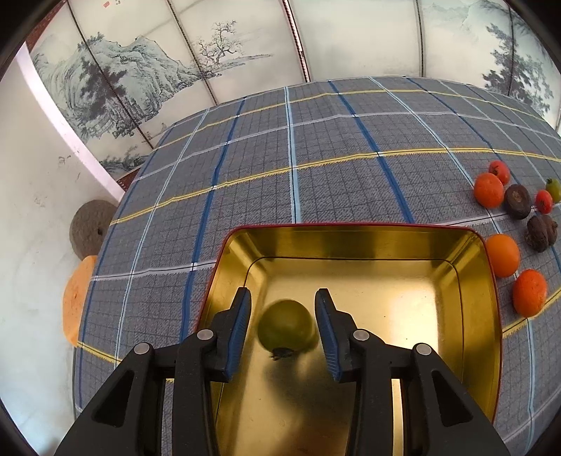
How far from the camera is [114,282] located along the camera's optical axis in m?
0.220

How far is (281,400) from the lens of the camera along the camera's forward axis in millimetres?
117

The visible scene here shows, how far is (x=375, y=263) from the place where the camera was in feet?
0.500

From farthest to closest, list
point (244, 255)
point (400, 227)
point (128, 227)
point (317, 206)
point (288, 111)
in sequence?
point (288, 111)
point (128, 227)
point (317, 206)
point (244, 255)
point (400, 227)

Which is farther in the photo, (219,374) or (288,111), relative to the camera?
(288,111)

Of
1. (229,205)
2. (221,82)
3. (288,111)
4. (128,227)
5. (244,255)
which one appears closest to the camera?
(244,255)

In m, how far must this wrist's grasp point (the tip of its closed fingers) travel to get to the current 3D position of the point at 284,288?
0.033

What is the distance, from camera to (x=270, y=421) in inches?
4.28

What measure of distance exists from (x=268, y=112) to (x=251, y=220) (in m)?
0.255

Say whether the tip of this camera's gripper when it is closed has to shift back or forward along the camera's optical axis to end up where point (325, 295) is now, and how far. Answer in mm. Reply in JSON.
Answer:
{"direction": "back", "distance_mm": 26}

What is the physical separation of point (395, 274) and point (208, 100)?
1.092 meters

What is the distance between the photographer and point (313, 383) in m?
0.119

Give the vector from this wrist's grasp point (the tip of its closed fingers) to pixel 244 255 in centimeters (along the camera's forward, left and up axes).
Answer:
(2.6, 2.7, 2.1)

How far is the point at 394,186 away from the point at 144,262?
0.291m

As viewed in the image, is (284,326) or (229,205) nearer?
(284,326)

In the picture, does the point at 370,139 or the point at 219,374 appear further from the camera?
the point at 370,139

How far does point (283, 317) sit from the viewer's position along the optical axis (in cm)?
12.4

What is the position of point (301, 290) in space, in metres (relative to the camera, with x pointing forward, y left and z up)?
(0.159, -0.015, -0.040)

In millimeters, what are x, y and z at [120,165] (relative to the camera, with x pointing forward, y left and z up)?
(1106, 1095, 492)

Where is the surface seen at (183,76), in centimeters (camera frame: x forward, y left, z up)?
(73.2, 46.3, 76.2)

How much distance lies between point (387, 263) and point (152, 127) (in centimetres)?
128.9

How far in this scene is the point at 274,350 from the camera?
12.3cm

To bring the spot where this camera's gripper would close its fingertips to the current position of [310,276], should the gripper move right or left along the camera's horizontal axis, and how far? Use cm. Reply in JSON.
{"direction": "right", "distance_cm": 2.3}

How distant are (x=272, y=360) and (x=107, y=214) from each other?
1564 mm

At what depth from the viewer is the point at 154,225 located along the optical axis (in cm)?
25.4

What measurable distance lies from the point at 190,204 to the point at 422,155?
292mm

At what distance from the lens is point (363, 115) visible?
27.5 cm
